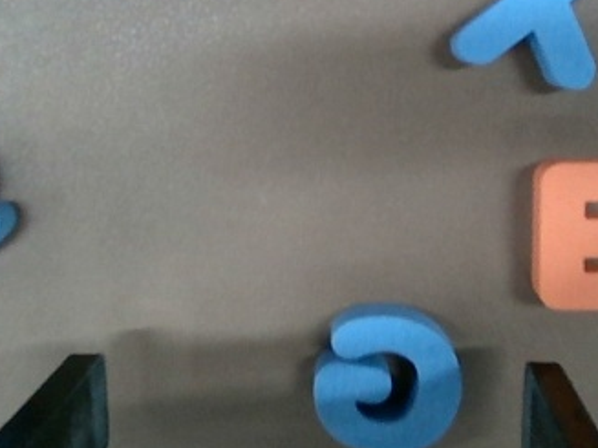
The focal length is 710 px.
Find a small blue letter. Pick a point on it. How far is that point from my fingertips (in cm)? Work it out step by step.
Where the fingertips would meet: pixel (316, 394), depth: about 16.4 cm
Small blue letter: pixel (384, 412), depth: about 15.7 cm
Forward = object depth - fingertip depth = 15.7 - 16.4 = -0.7 cm
Right of the fingertips: about 1.6 cm
Down from the fingertips: about 0.1 cm
Total distance = sqrt(forward^2 + right^2 + down^2) = sqrt((-0.7)^2 + 1.6^2 + 0.1^2) = 1.7 cm
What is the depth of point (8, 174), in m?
0.154
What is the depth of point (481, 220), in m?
0.155
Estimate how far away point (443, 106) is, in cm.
15.3
